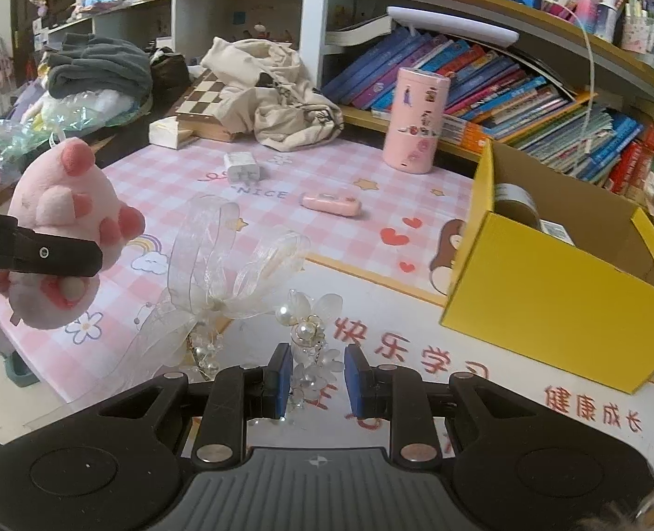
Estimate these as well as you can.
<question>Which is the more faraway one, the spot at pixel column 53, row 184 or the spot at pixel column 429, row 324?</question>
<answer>the spot at pixel column 429, row 324</answer>
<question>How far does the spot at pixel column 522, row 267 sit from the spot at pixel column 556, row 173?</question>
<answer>approx. 22.0 cm</answer>
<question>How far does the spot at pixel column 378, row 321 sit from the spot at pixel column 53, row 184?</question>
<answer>approx. 26.0 cm</answer>
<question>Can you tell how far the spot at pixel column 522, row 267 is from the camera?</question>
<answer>approx. 22.9 cm</answer>
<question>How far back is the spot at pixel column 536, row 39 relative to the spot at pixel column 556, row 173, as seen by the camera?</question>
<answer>approx. 12.7 cm</answer>
